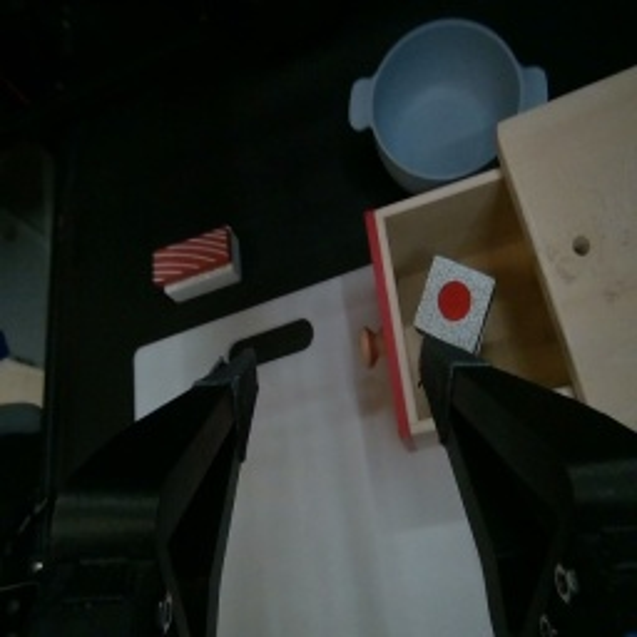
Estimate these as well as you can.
measured distance the wooden box at (578, 197) to the blue-grey bowl at (449, 98) (millimeters) = 195
the toy sushi at (451, 297) / the salmon toy at (195, 257) distance (millimeters) = 252
estimated depth of the blue-grey bowl at (449, 98) (millimeters) = 388
viewer distance to the white board at (274, 486) (millimeters) = 335
farthest of the salmon toy at (195, 257) and the wooden box at (578, 197) = salmon toy
proximity winner the spot at pixel (172, 262) vs the toy sushi at (451, 297) = toy sushi at (451, 297)
the spot at pixel (566, 541) depth estimate (millimeters) = 73
